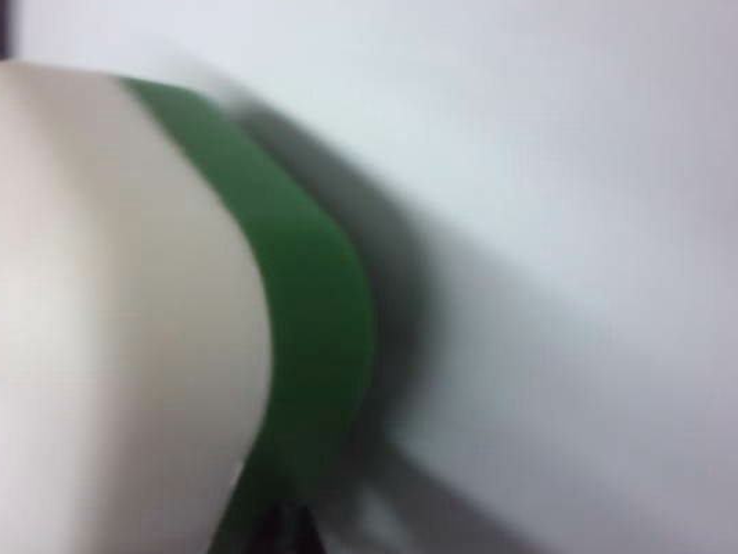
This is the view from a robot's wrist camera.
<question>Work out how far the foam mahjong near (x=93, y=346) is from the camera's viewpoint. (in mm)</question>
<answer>Approx. 72 mm.</answer>
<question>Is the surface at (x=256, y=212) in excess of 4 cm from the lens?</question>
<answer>Yes.</answer>
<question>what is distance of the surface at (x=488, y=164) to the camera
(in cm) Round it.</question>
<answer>Approx. 10 cm.</answer>
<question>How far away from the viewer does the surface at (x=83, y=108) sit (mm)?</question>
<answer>Approx. 96 mm.</answer>
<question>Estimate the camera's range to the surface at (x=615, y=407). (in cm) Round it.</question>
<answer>Approx. 9 cm.</answer>
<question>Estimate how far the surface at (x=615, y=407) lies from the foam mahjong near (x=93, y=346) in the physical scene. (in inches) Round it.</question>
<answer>Approx. 3 in.</answer>
